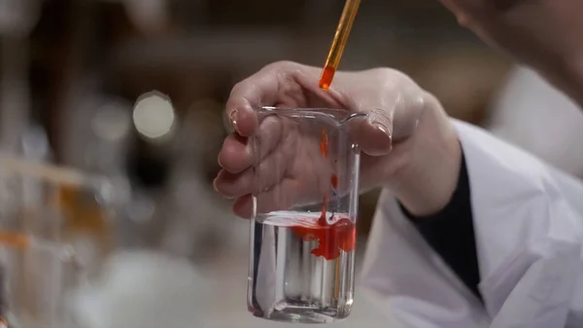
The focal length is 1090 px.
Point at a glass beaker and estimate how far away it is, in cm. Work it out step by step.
Location: (304, 214)
Endpoints: (300, 321), (308, 109)
Span in pixels = √((308 - 300)² + (321 - 109)²) = 212 px
Real span ≈ 11.8 cm
Distance = focal length · real span / span in pixels = 1090 · 11.8 / 212 = 60.7 cm
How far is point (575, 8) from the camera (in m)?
0.643
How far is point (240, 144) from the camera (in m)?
0.617
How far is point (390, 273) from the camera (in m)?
0.801
